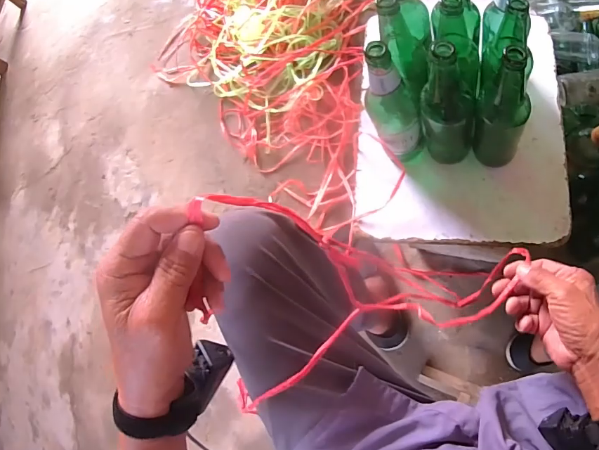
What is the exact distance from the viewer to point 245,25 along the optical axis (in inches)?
37.70

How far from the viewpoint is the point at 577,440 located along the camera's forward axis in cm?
30.5

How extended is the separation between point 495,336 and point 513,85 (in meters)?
0.524

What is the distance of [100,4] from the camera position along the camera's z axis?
4.123ft

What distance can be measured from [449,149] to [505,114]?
0.136 meters

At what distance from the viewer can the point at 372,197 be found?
640 millimetres

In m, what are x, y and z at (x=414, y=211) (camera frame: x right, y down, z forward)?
(0.168, -0.021, 0.623)

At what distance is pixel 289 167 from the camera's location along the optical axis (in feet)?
3.068

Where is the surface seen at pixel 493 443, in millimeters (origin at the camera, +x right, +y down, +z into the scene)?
(177, 202, 336)

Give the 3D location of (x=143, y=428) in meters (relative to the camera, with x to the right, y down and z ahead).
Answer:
(-0.118, 0.142, 0.274)

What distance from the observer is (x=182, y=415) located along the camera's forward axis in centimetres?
29.8

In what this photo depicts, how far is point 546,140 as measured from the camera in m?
0.580

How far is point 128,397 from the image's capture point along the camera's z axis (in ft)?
0.881

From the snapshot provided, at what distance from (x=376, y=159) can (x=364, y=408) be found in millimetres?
378

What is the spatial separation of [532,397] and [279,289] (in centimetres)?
31.0

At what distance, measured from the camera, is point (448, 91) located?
1.505 ft
